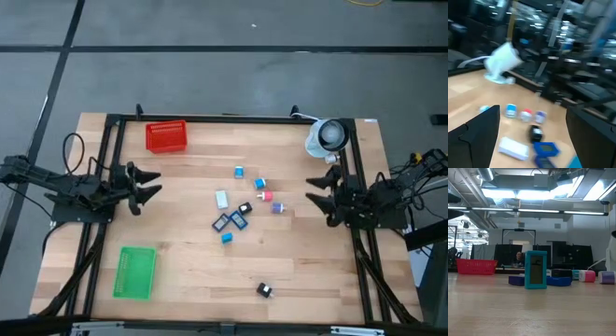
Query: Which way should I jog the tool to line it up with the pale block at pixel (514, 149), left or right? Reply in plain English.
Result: Left, that's it.
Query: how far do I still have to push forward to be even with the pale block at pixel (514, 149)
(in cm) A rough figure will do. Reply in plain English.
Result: 17 centimeters forward.
